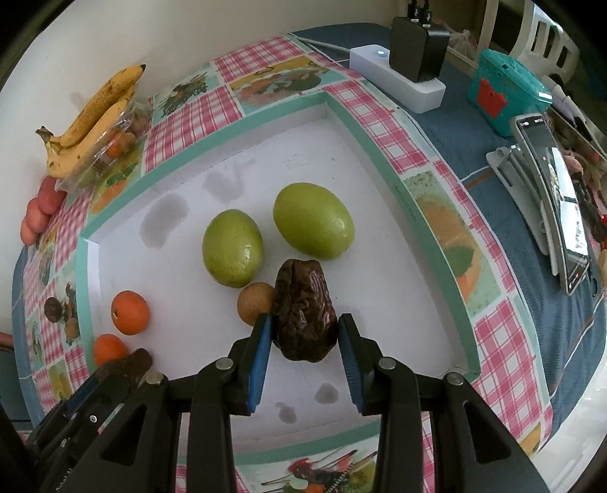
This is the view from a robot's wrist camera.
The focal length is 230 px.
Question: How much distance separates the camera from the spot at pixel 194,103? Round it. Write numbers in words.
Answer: Twenty-four centimetres

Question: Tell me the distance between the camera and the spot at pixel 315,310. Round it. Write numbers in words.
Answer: Eleven centimetres

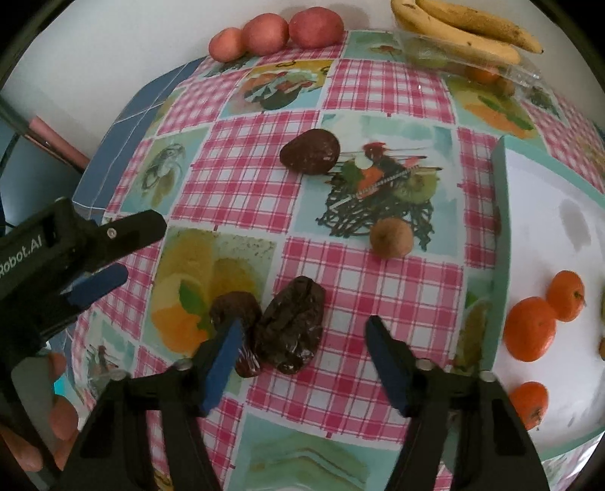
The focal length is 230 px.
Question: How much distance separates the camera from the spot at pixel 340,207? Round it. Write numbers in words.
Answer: Sixteen centimetres

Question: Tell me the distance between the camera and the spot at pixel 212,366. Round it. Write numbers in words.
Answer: Seven centimetres

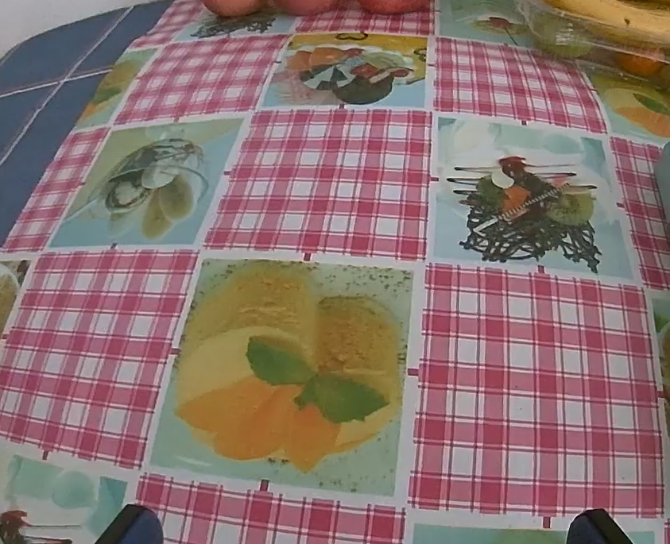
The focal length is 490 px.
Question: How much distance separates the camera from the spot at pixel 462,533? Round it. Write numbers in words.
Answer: Seventeen centimetres

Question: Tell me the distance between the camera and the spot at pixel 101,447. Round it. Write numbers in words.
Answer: Twenty-one centimetres

